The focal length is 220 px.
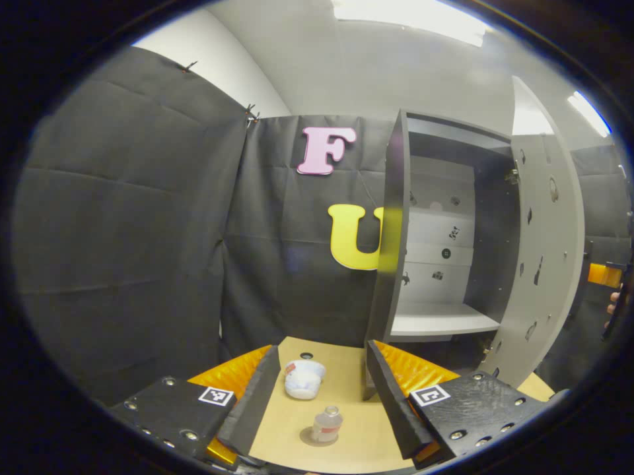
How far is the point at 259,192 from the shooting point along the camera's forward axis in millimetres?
1036

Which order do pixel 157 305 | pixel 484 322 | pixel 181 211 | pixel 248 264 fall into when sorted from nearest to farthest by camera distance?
pixel 484 322 → pixel 157 305 → pixel 181 211 → pixel 248 264

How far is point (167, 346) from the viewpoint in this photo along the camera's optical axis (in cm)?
64.7

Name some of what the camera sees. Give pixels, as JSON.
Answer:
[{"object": "coaster", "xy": [306, 437]}]

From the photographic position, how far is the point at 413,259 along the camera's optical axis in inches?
27.62

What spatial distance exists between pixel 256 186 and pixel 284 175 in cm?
15.8

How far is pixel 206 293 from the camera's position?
0.891 metres

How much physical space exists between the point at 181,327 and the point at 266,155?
1.093 m

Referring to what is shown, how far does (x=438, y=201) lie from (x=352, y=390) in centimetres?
82.9

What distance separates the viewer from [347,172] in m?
0.987

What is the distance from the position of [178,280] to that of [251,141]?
0.928 metres

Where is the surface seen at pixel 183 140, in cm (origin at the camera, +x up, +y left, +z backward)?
(52.2, 63.5, -75.0)

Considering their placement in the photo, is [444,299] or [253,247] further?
[253,247]

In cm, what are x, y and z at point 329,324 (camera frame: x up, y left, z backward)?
(-46.9, -5.9, -92.6)

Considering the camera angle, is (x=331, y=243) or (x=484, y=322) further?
(x=331, y=243)

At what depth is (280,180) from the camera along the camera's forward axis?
1036mm

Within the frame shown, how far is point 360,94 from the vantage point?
1.720 meters

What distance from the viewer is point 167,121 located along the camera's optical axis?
639 mm
